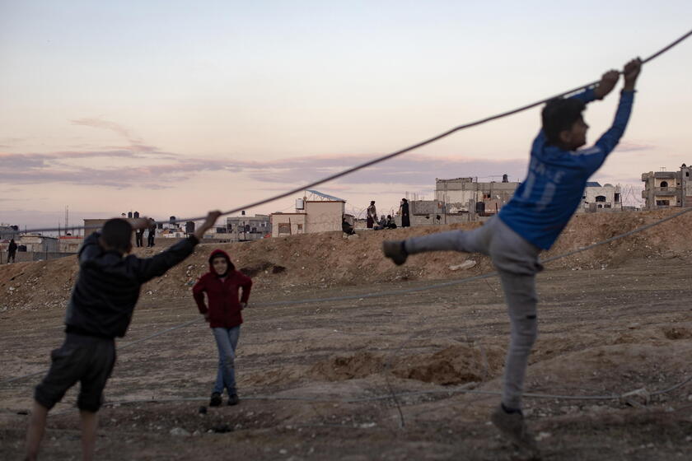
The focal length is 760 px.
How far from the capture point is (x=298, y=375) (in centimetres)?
1109

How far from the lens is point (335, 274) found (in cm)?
2955

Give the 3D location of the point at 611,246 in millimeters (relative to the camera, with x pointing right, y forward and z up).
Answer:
(9880, 28109, -597)

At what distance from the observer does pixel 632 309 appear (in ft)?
58.2

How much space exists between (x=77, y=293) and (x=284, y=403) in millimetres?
3114

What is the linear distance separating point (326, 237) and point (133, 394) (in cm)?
2175

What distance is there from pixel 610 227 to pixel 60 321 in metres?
20.6

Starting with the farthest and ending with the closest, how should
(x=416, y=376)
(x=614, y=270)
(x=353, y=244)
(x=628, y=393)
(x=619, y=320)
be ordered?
(x=353, y=244)
(x=614, y=270)
(x=619, y=320)
(x=416, y=376)
(x=628, y=393)

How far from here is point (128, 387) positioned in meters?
11.8

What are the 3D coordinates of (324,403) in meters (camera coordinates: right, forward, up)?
(-0.20, 7.30, -1.68)

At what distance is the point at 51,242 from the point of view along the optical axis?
76.4 m

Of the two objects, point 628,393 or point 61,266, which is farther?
point 61,266

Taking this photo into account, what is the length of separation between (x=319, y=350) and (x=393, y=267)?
14.5 meters

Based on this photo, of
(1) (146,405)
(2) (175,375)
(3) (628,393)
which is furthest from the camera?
(2) (175,375)

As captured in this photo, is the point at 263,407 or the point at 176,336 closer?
the point at 263,407

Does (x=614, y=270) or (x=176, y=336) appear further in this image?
(x=614, y=270)

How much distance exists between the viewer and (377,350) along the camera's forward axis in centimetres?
1326

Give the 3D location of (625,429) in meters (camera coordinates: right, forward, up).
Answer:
(2.05, 5.54, -1.46)

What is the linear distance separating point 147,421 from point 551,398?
4027 millimetres

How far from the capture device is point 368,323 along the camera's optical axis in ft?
60.4

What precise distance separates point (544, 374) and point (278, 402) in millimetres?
2748

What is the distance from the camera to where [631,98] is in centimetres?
516

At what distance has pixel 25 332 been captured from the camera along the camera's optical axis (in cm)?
2253
